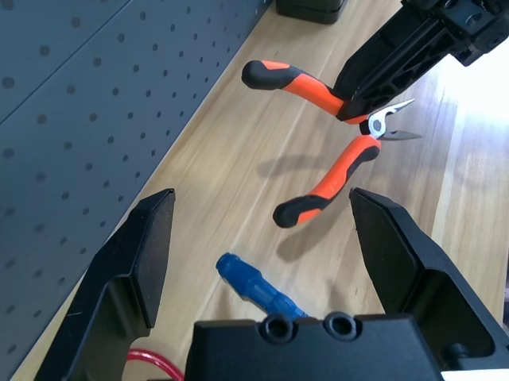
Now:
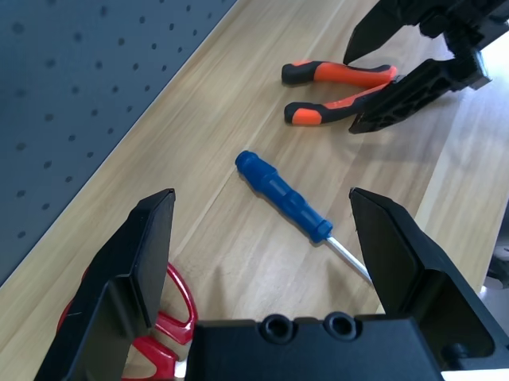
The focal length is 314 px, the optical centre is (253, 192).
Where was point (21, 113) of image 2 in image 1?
[10, 235]
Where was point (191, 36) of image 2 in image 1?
[178, 119]
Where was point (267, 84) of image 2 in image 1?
[256, 161]
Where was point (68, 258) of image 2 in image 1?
hidden
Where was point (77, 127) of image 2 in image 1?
[68, 232]
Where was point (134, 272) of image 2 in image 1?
on the gripper
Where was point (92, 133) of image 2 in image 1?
[84, 234]
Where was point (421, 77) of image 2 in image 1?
moved
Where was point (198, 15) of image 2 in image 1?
[184, 99]
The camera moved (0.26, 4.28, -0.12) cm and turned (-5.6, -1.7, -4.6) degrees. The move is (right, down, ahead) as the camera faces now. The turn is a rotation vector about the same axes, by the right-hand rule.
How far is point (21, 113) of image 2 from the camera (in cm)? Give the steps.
Match in image 1: (10, 235)
Lens distortion: small
Corrected for the turn = (10, 235) rotated by (5.6, 1.7, 4.6) degrees = (24, 185)
Parallax in y = 185 - 113 = 72 px
Pixels from centre = 185 - 192 = -7 px
Depth = (focal length * move down - pixels from centre * move ahead) / parallax = (314 * 4.28 - (-7) * (-0.12)) / 72 = (1343.92 - 0.84) / 72 = 1343.08 / 72 = 18.7 cm
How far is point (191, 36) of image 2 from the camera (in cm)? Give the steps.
Match in image 1: (178, 119)
Lens distortion: small
Corrected for the turn = (178, 119) rotated by (5.6, 1.7, 4.6) degrees = (193, 81)
Parallax in y = 81 - 36 = 45 px
Pixels from centre = 81 - 192 = -111 px
Depth = (focal length * move down - pixels from centre * move ahead) / parallax = (314 * 4.28 - (-111) * (-0.12)) / 45 = (1343.92 - 13.32) / 45 = 1330.6 / 45 = 29.6 cm
